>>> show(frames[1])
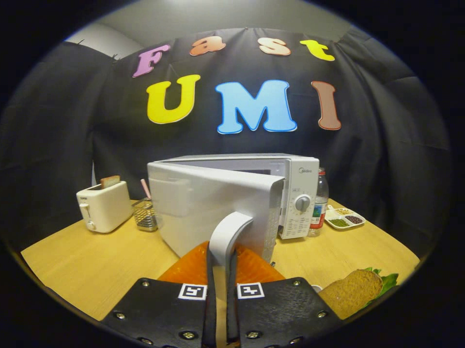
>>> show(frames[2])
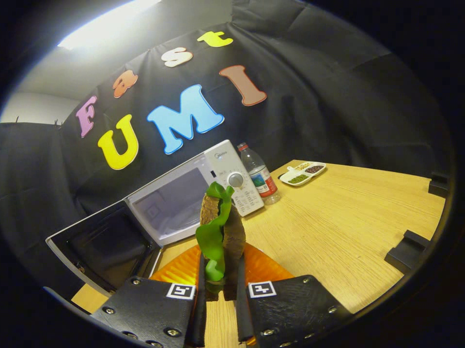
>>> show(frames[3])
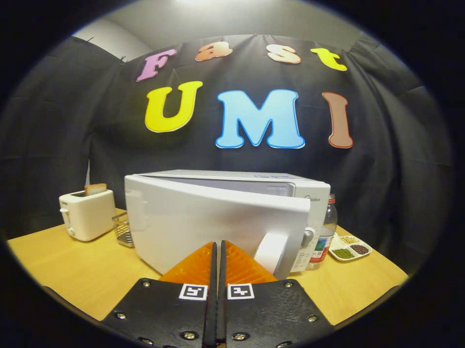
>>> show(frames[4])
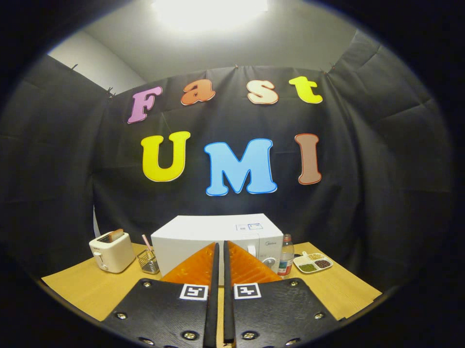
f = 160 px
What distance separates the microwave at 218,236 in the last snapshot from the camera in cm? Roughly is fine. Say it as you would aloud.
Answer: Forty-two centimetres.
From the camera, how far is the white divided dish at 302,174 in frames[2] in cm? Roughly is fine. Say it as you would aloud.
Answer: Fifty-four centimetres.
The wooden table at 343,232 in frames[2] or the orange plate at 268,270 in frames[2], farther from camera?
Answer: The wooden table.
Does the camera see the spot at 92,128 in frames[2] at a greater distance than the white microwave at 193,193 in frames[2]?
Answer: Yes.
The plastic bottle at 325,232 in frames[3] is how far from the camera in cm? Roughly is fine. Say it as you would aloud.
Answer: Twenty-seven centimetres.
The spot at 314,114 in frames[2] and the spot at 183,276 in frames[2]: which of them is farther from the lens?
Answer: The spot at 314,114 in frames[2].
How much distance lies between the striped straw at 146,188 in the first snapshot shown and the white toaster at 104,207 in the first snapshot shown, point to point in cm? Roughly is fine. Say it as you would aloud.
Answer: Nineteen centimetres.
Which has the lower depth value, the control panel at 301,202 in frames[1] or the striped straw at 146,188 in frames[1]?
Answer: The control panel.
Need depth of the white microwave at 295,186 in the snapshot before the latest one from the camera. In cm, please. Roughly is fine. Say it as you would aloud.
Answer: Twenty-five centimetres.
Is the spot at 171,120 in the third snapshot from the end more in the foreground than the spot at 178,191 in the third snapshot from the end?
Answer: No.
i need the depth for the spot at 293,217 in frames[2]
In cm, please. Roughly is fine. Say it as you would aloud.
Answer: Thirty-five centimetres.
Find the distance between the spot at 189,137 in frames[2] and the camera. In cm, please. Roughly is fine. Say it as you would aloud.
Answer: Seventy-three centimetres.
